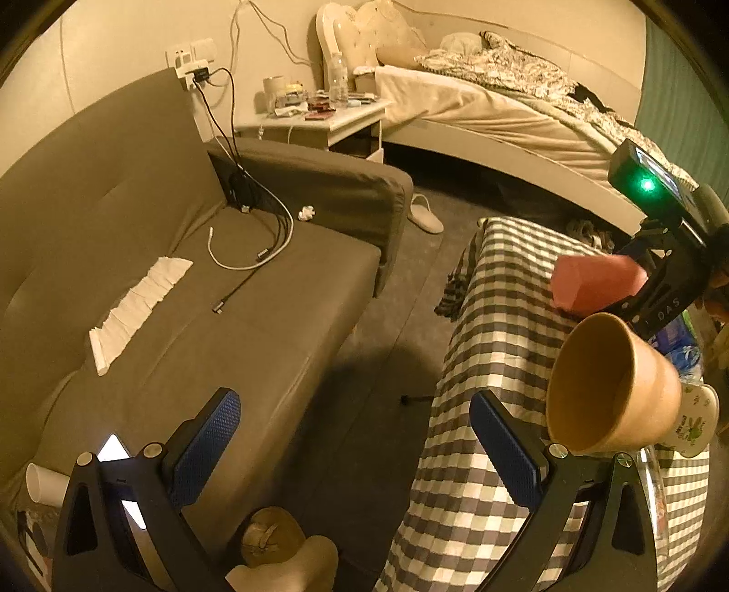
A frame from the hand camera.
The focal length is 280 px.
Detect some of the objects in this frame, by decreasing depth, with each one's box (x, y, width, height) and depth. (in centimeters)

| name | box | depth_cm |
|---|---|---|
| beige slipper | [408, 194, 36, 40] | 107.3 |
| white nightstand | [234, 99, 158, 64] | 79.3 |
| crumpled white tissue | [274, 102, 34, 15] | 69.1 |
| clear plastic bottle | [328, 53, 21, 55] | 62.8 |
| crumpled white tissue | [298, 206, 17, 16] | 60.4 |
| white tissue strip | [89, 257, 104, 119] | 49.5 |
| beige slipper | [241, 507, 65, 61] | 41.4 |

